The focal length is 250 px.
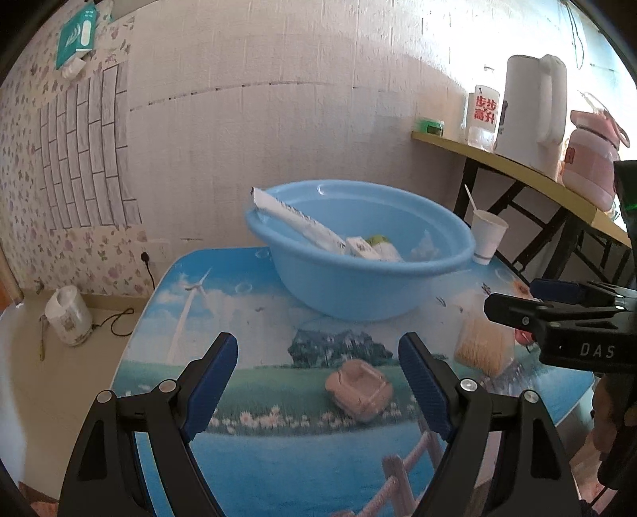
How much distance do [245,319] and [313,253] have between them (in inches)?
4.81

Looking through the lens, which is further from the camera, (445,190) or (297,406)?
(445,190)

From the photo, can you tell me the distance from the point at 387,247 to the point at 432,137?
43.2cm

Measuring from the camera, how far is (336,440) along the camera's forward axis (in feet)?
0.48

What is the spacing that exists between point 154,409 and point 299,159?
695mm

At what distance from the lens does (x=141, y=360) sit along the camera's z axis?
18.2 cm

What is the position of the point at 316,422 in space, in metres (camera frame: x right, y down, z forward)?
(-0.001, 0.114, 0.158)

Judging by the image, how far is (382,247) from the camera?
11.43 inches

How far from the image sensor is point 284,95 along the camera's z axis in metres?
0.54

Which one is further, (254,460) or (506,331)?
(506,331)

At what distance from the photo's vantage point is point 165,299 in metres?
0.26

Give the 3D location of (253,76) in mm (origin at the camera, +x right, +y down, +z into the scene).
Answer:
(-174, -520, 492)

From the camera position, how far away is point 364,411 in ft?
0.48

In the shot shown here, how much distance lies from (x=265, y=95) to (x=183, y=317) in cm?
60.0

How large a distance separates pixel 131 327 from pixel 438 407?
46.13 inches

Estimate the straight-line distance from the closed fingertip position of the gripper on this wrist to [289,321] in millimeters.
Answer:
121

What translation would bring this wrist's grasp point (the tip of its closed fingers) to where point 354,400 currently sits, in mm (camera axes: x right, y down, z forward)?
(25, 55, 20)

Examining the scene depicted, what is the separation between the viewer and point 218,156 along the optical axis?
61.5 centimetres

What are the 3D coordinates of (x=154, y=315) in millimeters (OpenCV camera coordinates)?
(-189, 53, 234)

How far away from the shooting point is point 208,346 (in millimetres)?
210

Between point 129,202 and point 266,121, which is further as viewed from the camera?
point 129,202

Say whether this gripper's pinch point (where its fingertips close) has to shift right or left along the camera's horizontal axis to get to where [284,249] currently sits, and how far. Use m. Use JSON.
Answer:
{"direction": "left", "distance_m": 0.024}

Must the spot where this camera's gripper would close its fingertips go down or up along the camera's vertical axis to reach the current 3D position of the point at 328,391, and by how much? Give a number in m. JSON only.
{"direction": "down", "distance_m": 0.054}

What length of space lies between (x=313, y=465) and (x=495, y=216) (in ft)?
1.57

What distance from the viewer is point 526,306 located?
0.349 ft

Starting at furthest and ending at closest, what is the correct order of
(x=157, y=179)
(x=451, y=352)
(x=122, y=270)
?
(x=122, y=270)
(x=157, y=179)
(x=451, y=352)

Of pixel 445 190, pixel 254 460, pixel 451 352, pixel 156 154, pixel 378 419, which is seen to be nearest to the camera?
pixel 254 460
